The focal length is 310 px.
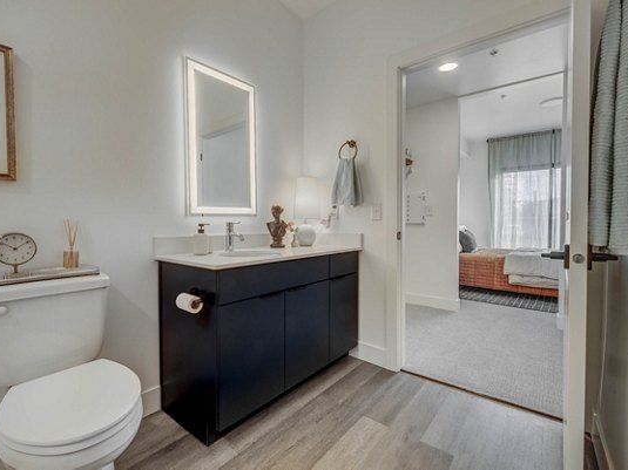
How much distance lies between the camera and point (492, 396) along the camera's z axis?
184 cm

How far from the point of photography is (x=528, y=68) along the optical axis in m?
2.93

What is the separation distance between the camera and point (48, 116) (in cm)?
131

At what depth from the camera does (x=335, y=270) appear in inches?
81.5

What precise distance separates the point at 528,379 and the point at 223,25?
2.98 meters

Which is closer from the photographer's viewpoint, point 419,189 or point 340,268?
point 340,268

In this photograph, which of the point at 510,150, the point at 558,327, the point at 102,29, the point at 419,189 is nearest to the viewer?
the point at 102,29

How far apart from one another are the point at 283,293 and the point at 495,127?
207 inches

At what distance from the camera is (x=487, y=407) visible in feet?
5.74

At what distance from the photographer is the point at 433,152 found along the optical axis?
3728 mm

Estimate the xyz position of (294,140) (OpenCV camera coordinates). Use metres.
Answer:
(-0.17, -0.77, 2.54)

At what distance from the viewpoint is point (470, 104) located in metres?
4.22

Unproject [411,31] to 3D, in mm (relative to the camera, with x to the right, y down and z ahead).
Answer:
(616, -1299, 2026)

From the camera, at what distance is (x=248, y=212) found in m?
2.19

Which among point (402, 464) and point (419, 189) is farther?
point (419, 189)

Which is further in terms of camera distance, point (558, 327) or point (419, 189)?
point (419, 189)

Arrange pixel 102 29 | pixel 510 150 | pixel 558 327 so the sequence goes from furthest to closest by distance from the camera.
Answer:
pixel 510 150 > pixel 558 327 > pixel 102 29

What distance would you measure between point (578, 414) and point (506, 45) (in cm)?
262

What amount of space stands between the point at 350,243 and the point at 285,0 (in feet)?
6.23

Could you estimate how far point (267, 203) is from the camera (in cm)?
233

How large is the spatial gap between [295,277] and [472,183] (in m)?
5.75

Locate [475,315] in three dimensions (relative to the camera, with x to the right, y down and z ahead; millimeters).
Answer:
(1692, 850, 3366)

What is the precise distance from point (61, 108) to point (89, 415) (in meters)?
1.26
